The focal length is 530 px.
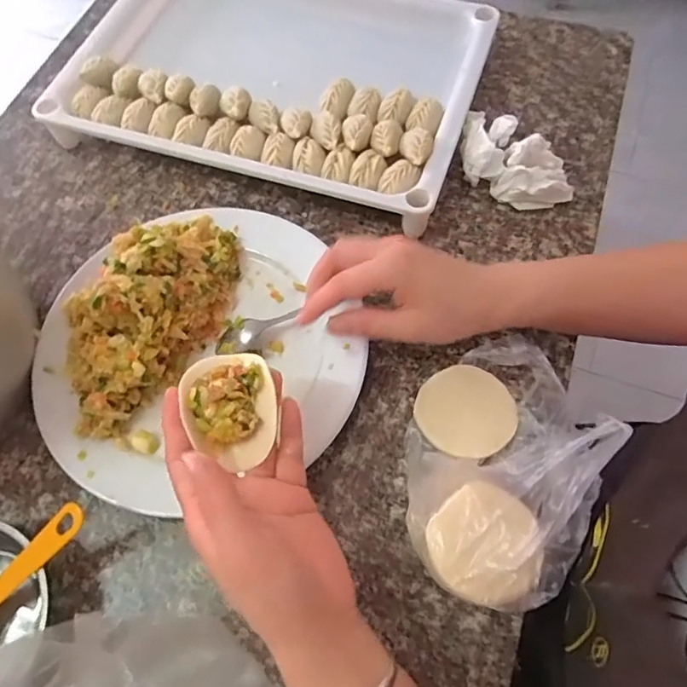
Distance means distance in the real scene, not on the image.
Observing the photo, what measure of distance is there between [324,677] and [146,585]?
16.3 centimetres

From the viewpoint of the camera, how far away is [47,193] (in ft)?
1.642

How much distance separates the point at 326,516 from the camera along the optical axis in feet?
1.222

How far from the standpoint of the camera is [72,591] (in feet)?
1.178

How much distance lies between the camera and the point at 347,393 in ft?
1.254

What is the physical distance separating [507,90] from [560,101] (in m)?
0.052

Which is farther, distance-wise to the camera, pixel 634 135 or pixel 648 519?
pixel 634 135

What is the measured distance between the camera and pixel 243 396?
0.302 meters

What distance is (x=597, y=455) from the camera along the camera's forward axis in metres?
0.292

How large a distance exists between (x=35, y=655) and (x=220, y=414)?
169 millimetres

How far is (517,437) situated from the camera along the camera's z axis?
383 millimetres

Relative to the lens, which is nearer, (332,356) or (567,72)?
(332,356)

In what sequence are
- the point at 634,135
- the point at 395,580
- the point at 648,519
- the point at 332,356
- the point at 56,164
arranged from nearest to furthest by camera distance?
the point at 648,519 < the point at 395,580 < the point at 332,356 < the point at 56,164 < the point at 634,135

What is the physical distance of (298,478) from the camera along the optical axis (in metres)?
0.307

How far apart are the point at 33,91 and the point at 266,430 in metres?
0.491

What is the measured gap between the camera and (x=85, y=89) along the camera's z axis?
0.496 m

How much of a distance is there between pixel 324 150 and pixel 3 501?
1.221ft

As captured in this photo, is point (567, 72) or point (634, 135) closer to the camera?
point (567, 72)

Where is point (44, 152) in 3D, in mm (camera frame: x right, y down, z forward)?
(-293, -188, 521)

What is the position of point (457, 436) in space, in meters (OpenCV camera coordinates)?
(0.083, 0.068, 0.387)

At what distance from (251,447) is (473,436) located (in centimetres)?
16.9

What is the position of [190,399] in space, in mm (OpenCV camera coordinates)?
(-86, 31, 298)

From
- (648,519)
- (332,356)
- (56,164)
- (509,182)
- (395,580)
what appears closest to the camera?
(648,519)
